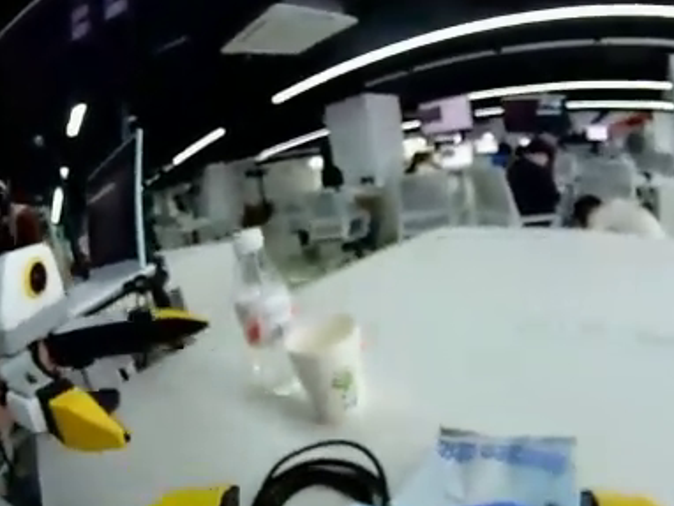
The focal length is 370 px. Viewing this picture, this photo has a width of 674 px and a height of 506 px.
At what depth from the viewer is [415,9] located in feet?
11.171

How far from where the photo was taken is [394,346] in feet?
1.434

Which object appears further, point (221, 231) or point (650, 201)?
point (221, 231)

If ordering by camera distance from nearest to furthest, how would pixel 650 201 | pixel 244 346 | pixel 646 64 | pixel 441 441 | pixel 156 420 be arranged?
pixel 441 441, pixel 156 420, pixel 244 346, pixel 650 201, pixel 646 64

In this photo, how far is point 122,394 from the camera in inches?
18.55

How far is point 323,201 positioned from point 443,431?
384.8cm

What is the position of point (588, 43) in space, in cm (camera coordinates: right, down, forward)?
(304.2, -303.3, 357.2)

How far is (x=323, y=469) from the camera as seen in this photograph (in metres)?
0.245

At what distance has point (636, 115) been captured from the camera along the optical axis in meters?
3.848

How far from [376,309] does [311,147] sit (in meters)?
6.058

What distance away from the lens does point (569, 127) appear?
271.4cm

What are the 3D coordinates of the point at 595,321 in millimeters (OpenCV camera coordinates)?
(316, 73, 375)

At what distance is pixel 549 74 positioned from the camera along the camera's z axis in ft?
15.152

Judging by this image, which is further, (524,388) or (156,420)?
(156,420)

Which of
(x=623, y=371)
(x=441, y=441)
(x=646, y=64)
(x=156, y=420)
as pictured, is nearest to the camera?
(x=441, y=441)

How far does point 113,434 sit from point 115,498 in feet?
0.725

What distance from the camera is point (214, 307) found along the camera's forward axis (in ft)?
6.427

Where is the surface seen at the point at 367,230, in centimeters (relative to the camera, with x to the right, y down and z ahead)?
(31.6, -24.0, 389.2)

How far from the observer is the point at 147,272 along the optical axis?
22.45 inches

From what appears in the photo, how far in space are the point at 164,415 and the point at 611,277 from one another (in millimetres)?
693

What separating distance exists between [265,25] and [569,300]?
3.222 m

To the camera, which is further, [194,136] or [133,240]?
[194,136]

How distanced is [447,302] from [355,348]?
0.273m
